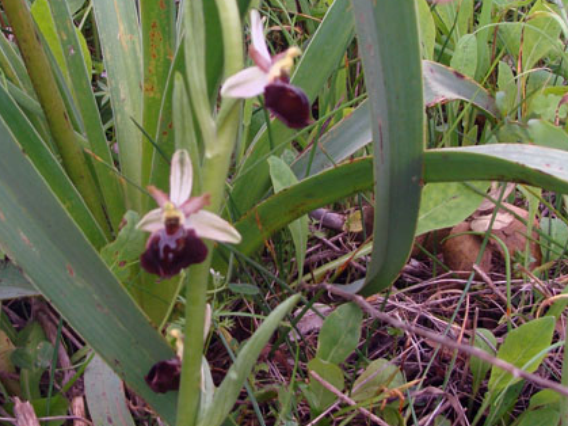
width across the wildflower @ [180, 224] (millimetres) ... 24
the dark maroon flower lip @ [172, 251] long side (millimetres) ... 13
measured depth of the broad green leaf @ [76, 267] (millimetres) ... 261
